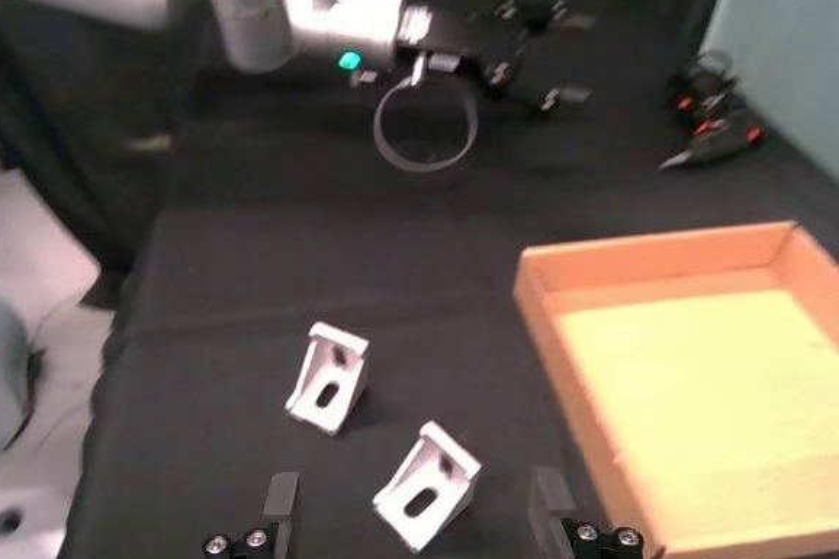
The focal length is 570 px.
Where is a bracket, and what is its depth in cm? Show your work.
Pixel: (430, 490)
Edges: (403, 464), (455, 516)
Size in the image = √((455 − 403)² + (516 − 464)²) = 74 px
Real size ≈ 3.7 cm
Distance = focal length × real size ÷ size in the image = 570 × 3.7 ÷ 74 = 28.5 cm
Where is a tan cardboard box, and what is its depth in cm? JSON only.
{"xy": [688, 344], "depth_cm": 37.5}
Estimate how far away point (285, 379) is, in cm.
36.0
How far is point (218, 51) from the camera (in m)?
0.667
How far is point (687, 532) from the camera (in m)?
0.293
